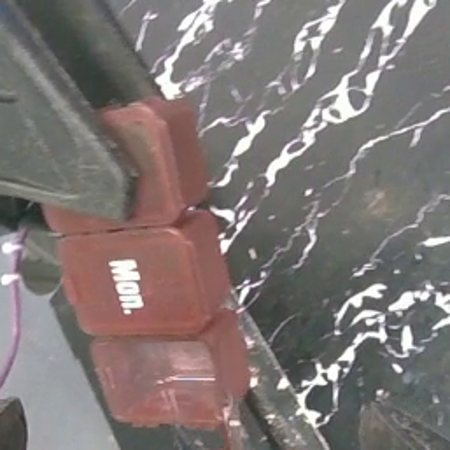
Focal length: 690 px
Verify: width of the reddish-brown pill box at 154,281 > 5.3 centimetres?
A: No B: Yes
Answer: A
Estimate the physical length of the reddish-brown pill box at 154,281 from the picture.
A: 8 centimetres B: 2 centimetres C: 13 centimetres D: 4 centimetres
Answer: D
